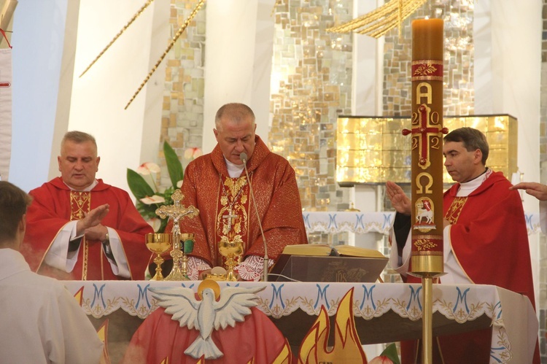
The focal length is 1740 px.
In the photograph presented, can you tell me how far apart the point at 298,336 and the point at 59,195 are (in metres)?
2.66

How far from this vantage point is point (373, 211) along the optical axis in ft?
60.3

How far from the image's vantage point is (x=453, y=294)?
292 inches

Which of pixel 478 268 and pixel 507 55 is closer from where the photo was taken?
pixel 478 268

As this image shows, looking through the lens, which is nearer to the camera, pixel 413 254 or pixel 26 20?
pixel 413 254

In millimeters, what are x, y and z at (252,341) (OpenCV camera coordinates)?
(-85, 652, 7102)

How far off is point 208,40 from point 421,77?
485 inches

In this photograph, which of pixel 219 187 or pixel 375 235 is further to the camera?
pixel 375 235

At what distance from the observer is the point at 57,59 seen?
50.1ft

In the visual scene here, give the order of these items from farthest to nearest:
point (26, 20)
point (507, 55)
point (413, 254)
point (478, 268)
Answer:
point (507, 55)
point (26, 20)
point (478, 268)
point (413, 254)

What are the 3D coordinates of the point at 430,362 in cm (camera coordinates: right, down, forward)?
(60, 69, 667)

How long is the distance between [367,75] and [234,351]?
11.9 m

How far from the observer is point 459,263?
9.10 meters

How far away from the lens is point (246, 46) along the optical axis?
1856 centimetres

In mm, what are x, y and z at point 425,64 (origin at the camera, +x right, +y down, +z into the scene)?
(625, -482, 7145)

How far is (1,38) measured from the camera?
1255 centimetres

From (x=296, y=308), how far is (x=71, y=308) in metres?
1.69

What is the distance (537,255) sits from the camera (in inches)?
693

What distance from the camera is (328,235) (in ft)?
62.0

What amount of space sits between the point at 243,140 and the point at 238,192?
0.58 metres

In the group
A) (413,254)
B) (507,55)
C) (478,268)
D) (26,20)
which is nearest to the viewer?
(413,254)

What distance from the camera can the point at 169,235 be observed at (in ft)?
27.7

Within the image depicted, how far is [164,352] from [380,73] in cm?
1246
